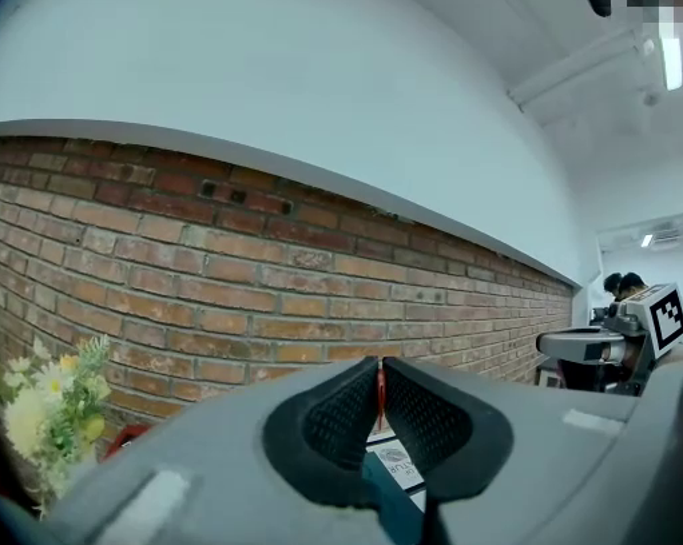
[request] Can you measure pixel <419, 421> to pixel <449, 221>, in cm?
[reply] From pixel <419, 421> to pixel <449, 221> it is 58.8 centimeters.
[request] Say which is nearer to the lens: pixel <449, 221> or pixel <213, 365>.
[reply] Of pixel <449, 221> and pixel <213, 365>, the one in front from the camera's view is pixel <213, 365>.
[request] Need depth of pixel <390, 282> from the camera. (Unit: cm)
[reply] In this image, the depth of pixel <390, 282> is roughly 59.3 centimeters.
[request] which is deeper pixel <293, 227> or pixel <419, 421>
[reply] Between pixel <293, 227> and pixel <419, 421>, the more distant from the lens is pixel <293, 227>.
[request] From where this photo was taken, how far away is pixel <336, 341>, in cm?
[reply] The depth at pixel <336, 341> is 52.5 centimeters.
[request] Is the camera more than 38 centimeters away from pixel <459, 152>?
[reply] Yep.
